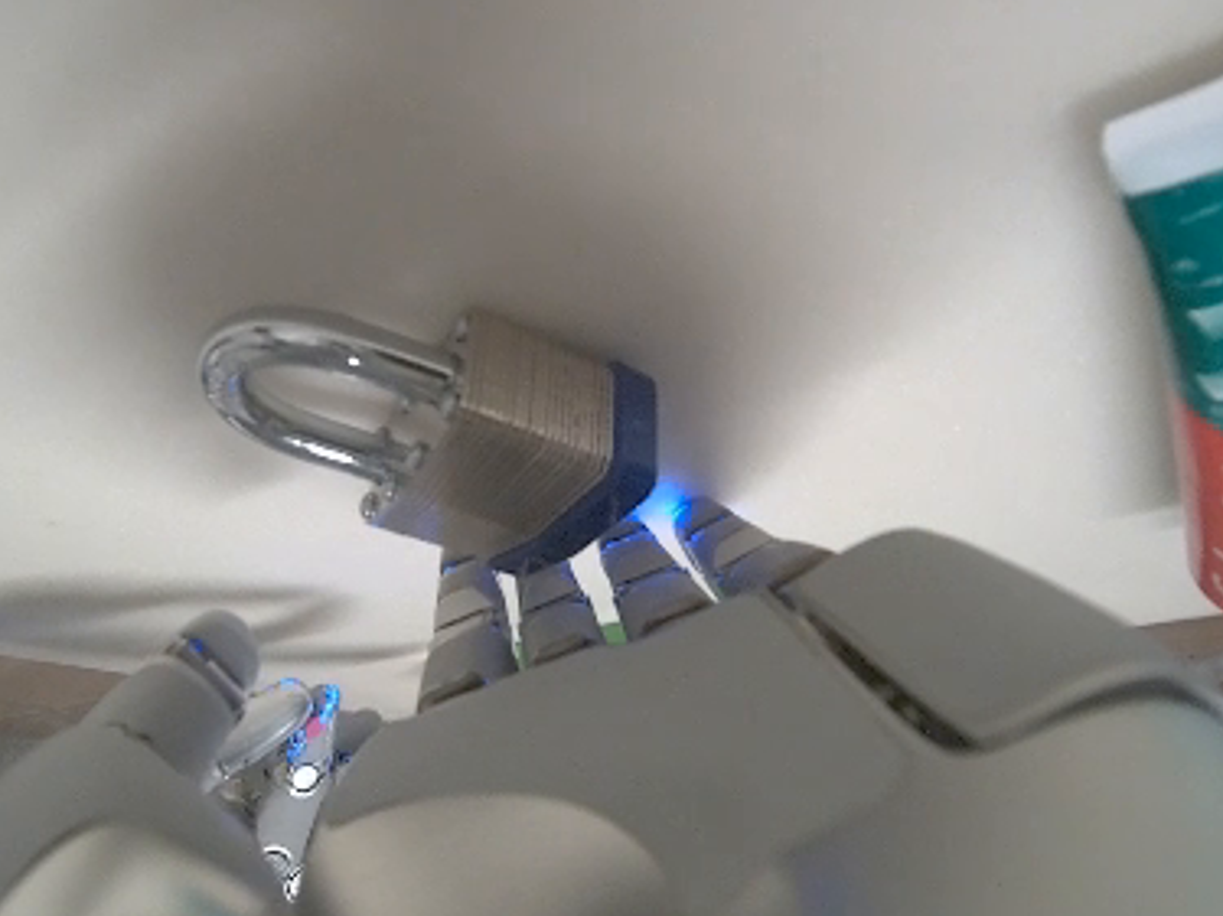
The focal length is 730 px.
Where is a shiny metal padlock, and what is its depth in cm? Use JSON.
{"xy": [448, 431], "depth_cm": 10.9}
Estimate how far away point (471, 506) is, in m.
0.12
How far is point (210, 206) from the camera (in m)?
0.09
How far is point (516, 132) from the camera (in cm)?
8.4
